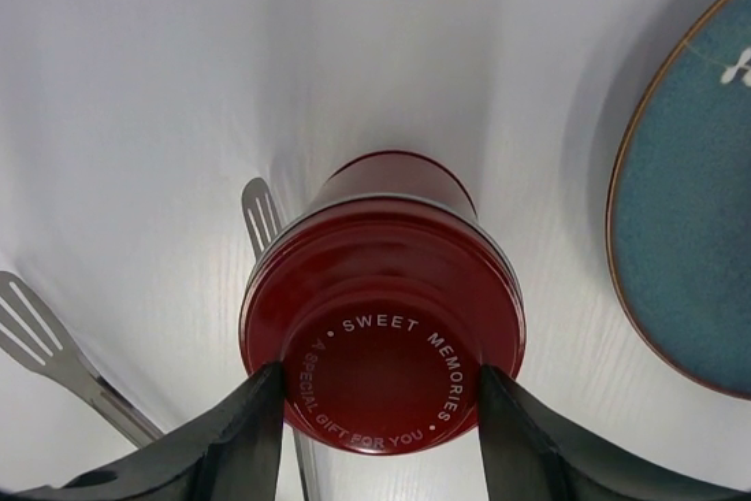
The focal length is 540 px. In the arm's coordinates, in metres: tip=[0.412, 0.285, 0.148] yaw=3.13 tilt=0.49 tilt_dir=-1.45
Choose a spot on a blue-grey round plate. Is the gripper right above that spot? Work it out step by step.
Blue-grey round plate: pixel (716, 190)
Going straight down, the gripper lands at: (382, 375)
Error right in the picture ≈ 0.146 m
Error up in the picture ≈ 0.029 m
Picture right, in the arm's axes = (cos(yaw), sin(yaw)) = (cos(3.13), sin(3.13)) = (-1.000, 0.012)
Picture up, in the arm's axes = (-sin(yaw), cos(yaw)) = (-0.012, -1.000)
Move = error right * picture right + error up * picture up = 0.146 * (-1.000, 0.012) + 0.029 * (-0.012, -1.000) = (-0.146, -0.027) m
Target = tip + move = (0.412, 0.285) + (-0.146, -0.027) = (0.266, 0.258) m
Distance to move = sqrt((-0.146)^2 + (-0.027)^2) = 0.148 m
Lined up (within 0.02 m)? 0.148 >= 0.02, so no
